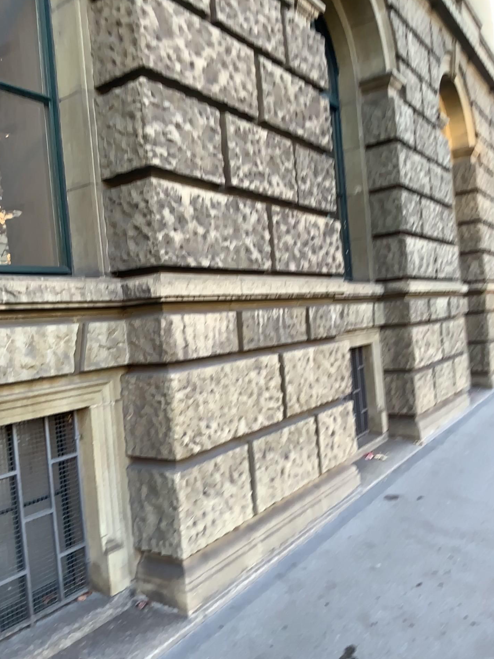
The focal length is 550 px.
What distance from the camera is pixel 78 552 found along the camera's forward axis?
2.91 m

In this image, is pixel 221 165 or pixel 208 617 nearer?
pixel 208 617

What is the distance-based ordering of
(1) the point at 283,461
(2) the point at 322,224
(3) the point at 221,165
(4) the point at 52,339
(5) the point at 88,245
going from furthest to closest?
(2) the point at 322,224 > (1) the point at 283,461 > (3) the point at 221,165 > (5) the point at 88,245 > (4) the point at 52,339

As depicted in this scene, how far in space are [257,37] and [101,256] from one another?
1.94 m

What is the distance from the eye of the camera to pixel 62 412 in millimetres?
2896

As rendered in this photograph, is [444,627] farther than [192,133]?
No

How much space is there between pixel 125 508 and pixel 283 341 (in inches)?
58.4

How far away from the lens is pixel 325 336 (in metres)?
4.30

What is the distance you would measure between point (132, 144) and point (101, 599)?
2411 mm

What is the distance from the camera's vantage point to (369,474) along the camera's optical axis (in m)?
4.79

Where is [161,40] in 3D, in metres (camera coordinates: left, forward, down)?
(0.46, 2.95, -1.56)

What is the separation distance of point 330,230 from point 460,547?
248cm

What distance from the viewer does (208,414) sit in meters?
3.09

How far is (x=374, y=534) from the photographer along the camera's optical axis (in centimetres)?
367

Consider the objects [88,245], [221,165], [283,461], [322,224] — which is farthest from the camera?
[322,224]

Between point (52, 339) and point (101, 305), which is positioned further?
point (101, 305)

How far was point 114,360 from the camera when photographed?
2.87m

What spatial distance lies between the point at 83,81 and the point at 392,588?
3231mm

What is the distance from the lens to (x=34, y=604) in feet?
8.82

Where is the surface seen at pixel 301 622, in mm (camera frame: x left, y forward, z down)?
(-271, 2741, 1446)

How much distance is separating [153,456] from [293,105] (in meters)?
2.76

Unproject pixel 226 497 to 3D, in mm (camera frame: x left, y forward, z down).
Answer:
(118, 3180, 967)

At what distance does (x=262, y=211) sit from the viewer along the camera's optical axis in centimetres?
365
